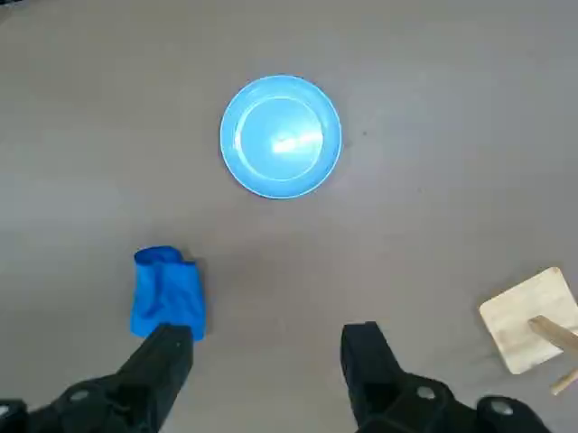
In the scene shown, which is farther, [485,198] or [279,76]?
[485,198]

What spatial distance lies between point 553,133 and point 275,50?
49.7cm

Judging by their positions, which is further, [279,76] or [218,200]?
[218,200]

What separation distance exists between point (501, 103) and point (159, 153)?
1.929ft

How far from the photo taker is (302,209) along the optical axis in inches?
23.97

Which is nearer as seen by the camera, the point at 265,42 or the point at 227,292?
the point at 265,42

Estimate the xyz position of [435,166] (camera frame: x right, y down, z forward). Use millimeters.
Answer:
(249, -93, 602)

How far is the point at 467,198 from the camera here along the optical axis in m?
0.612

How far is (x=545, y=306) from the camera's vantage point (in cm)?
64.1

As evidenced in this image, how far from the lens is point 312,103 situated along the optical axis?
0.574 metres

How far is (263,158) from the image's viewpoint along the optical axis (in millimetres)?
588

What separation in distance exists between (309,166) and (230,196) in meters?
0.144

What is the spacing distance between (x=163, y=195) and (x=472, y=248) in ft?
1.820

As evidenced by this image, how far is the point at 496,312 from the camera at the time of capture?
2.103ft

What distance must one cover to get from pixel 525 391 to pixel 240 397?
0.547 m

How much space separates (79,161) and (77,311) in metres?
0.272

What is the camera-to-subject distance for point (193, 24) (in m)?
0.562

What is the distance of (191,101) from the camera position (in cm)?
58.0

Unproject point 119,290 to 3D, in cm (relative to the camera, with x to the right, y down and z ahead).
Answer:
(-30.9, 12.7, 62.4)

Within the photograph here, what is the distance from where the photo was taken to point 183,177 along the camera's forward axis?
59.8cm

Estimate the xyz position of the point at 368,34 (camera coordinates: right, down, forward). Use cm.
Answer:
(12.5, -30.5, 56.9)
